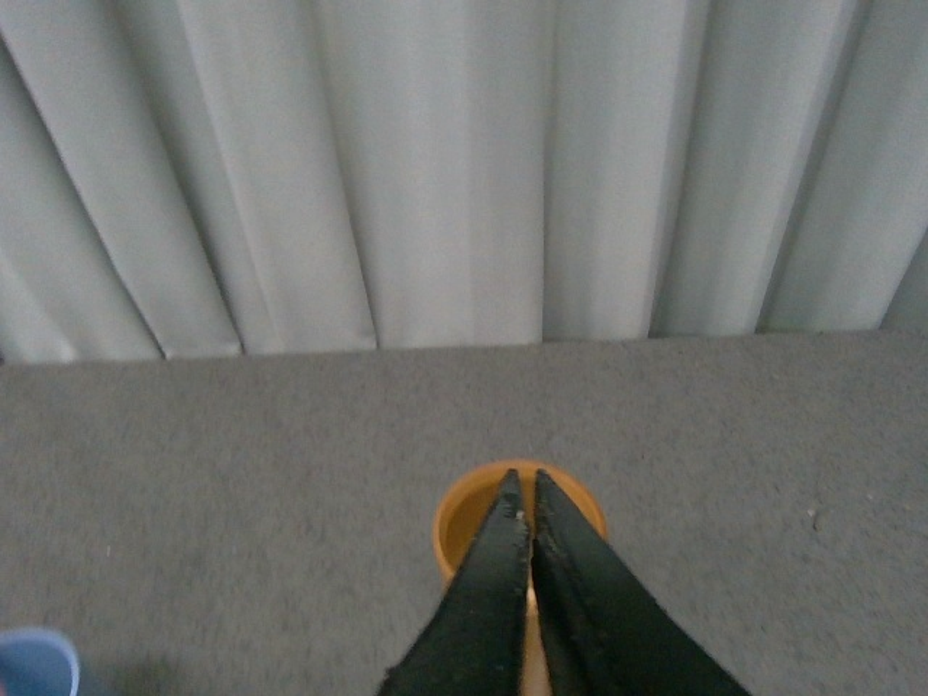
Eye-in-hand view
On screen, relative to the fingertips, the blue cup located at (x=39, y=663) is lower.
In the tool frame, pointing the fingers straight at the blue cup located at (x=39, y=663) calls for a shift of 21 cm to the left and 19 cm down.
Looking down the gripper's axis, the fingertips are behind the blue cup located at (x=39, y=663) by 8 cm.
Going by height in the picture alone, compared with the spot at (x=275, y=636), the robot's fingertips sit higher.
